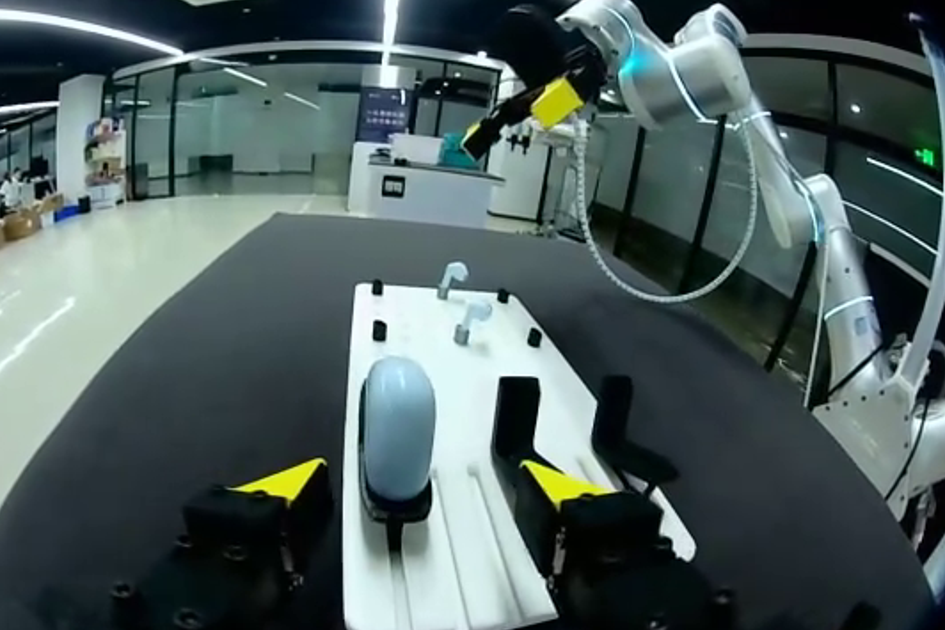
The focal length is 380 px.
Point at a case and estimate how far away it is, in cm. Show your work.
Location: (397, 430)
Edge pixels: (362, 428), (435, 430)
Span in pixels = sqrt((435 - 362)^2 + (430 - 428)^2) = 73 px
Physical span ≈ 2.4 cm
Distance = focal length * physical span / span in pixels = 380 * 2.4 / 73 = 12.5 cm
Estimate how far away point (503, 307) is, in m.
0.36
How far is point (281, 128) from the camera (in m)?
4.09
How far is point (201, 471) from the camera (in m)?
0.14
